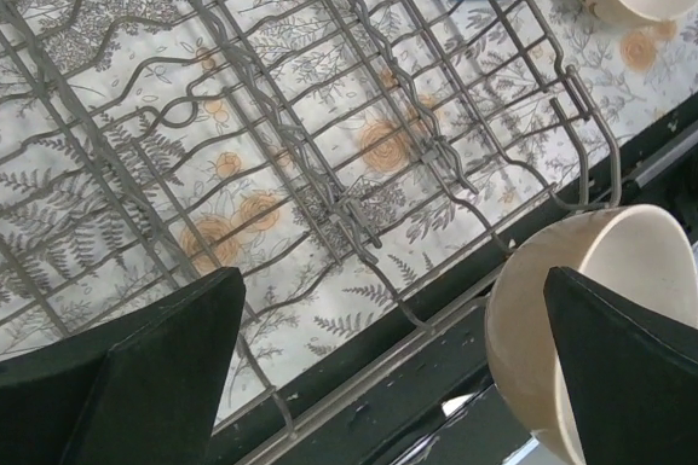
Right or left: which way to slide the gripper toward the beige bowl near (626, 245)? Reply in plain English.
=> The answer is right.
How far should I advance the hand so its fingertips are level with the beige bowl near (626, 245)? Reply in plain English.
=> Looks like 6.0 centimeters.
